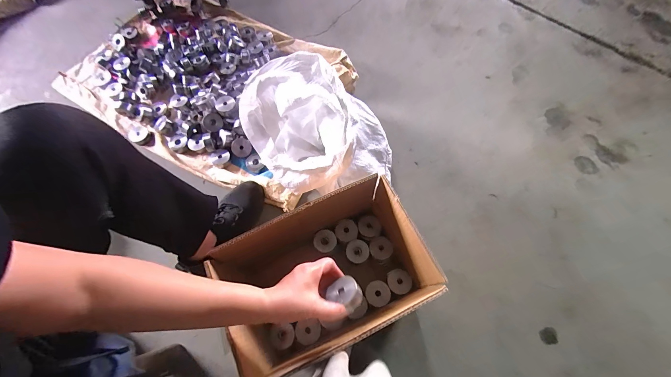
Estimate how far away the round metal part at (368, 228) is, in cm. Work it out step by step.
Endpoints: (357, 226), (381, 226)
Real size ≈ 5.0 cm
Size in pixels = 381 − 357 = 24 px
Focal length ≈ 280 px
Distance = focal length × real size / size in pixels = 280 × 5.0 / 24 = 58.3 cm
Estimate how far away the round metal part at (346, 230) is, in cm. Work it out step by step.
Endpoints: (346, 218), (346, 242)
Real size ≈ 5.0 cm
Size in pixels = 242 − 218 = 24 px
Distance = focal length × real size / size in pixels = 280 × 5.0 / 24 = 58.3 cm
